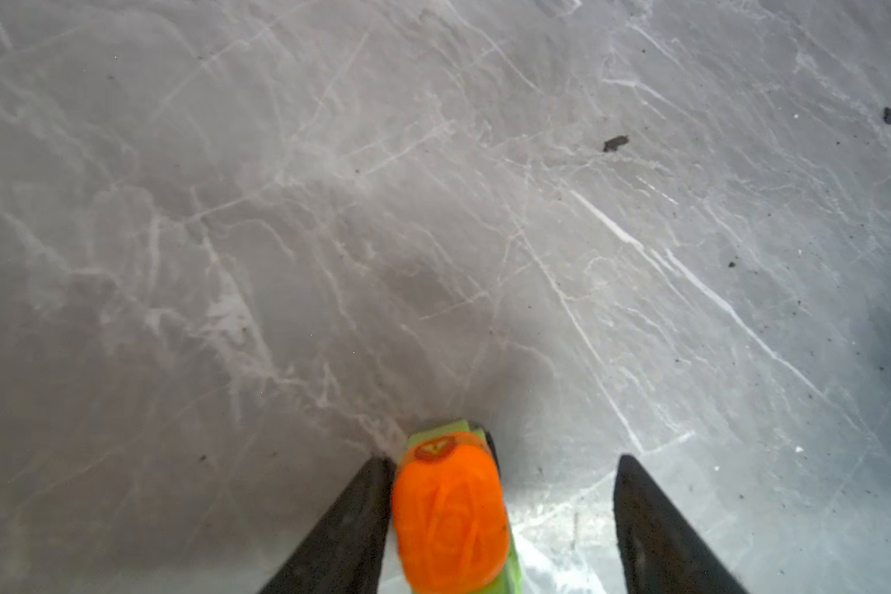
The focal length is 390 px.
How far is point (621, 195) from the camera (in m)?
0.141
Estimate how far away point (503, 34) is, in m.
0.137
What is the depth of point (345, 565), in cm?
6.9
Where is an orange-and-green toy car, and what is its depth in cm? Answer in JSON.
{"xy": [450, 518], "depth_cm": 8.5}
